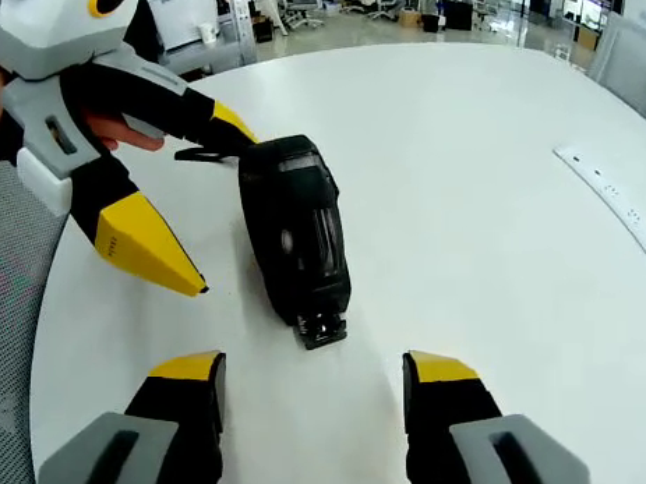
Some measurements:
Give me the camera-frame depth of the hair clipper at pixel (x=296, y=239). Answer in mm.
133 mm.
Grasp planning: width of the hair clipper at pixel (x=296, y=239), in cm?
4.5 cm.
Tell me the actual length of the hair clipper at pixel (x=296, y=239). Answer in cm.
11.2 cm.
